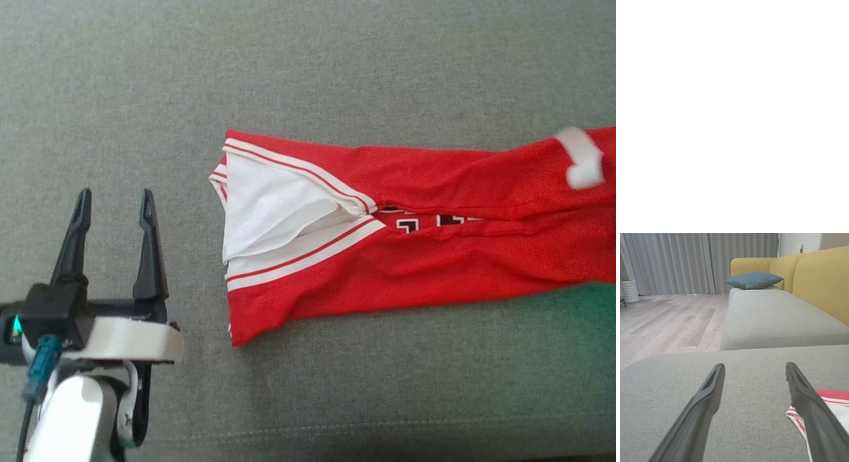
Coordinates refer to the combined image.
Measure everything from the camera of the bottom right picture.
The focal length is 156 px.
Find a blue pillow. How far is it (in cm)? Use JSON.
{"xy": [753, 280], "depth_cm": 156.4}
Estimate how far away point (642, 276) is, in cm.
319.9
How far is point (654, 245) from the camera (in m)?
2.960
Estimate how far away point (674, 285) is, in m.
3.348
